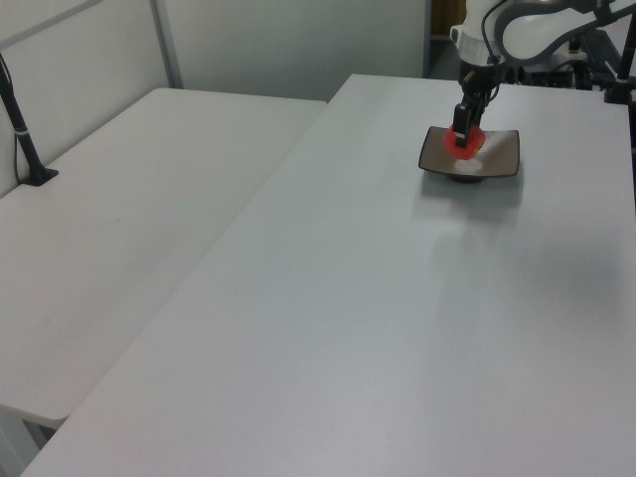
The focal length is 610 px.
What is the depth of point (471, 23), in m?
1.047
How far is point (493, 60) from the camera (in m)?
1.065
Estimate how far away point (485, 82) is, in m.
1.108
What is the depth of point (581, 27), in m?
0.890
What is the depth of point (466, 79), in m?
1.115
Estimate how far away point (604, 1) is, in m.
0.859
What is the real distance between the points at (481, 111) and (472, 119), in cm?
6.9
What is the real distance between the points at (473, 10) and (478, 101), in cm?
18.2
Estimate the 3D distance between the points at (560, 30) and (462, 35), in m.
0.210
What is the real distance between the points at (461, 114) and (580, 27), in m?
0.279
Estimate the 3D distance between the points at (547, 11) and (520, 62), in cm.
8.5
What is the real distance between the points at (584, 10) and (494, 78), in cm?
24.5
